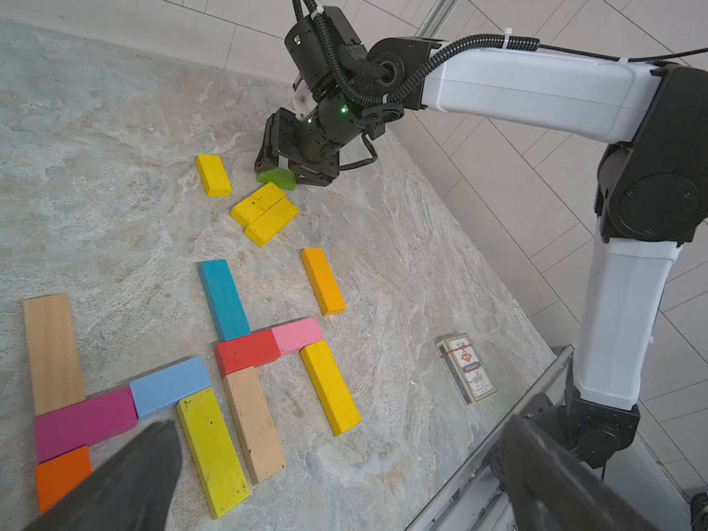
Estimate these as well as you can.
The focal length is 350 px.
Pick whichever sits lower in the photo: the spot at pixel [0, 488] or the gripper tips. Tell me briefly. The spot at pixel [0, 488] is lower in the photo.
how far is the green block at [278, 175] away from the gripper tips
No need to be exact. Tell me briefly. About 45 centimeters straight-line.
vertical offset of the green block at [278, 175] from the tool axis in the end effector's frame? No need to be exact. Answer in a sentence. Go 7 centimeters down.
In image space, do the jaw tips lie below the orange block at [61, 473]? No.
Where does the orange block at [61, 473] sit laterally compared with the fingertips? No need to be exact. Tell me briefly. Close to 19 centimeters to the left.
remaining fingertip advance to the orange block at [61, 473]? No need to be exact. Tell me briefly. 8 centimeters more.
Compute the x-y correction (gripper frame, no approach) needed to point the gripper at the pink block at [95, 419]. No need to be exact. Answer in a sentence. Move the gripper 18 centimeters to the left and 14 centimeters down.
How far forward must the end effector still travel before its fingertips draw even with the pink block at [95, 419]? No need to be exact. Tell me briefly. Still 11 centimeters.
